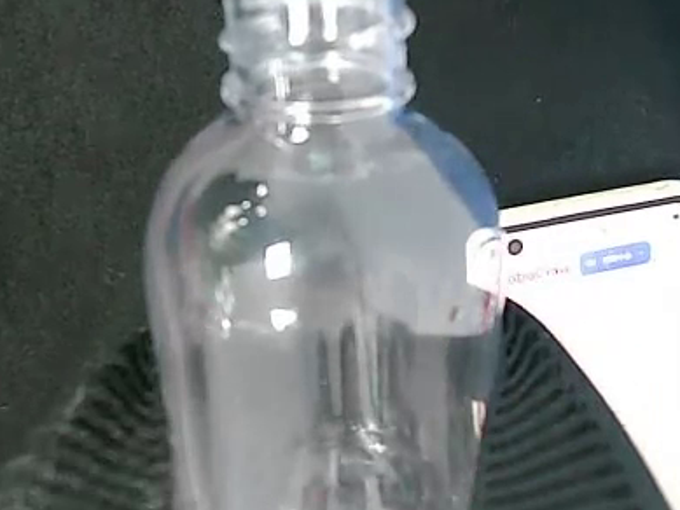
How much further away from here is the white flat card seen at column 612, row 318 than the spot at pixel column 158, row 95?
~38mm

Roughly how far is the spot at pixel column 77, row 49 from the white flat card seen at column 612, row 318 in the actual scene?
~171mm

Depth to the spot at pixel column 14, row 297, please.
~215mm

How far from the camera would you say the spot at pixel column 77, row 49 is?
~199mm

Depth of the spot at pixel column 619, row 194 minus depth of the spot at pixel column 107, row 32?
~34mm

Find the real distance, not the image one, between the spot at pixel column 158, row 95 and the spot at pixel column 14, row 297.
~66mm

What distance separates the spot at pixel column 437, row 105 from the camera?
~218mm

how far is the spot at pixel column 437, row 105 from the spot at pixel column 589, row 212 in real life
~57mm

